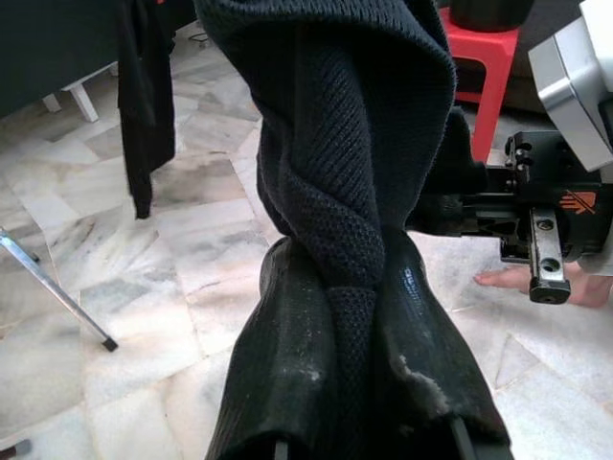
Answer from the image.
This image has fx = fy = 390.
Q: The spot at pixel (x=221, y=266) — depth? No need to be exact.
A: 112 cm.
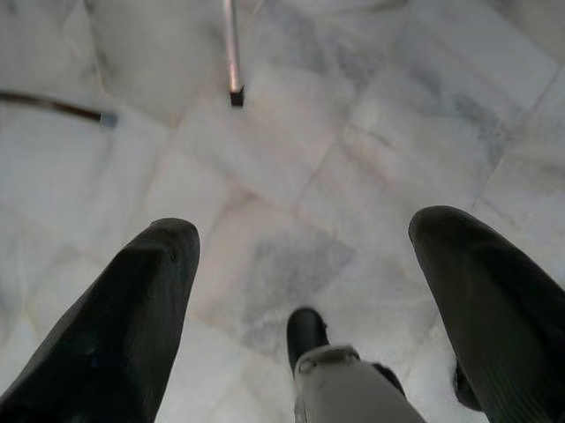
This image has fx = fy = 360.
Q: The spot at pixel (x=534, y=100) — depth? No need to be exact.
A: 67 cm.
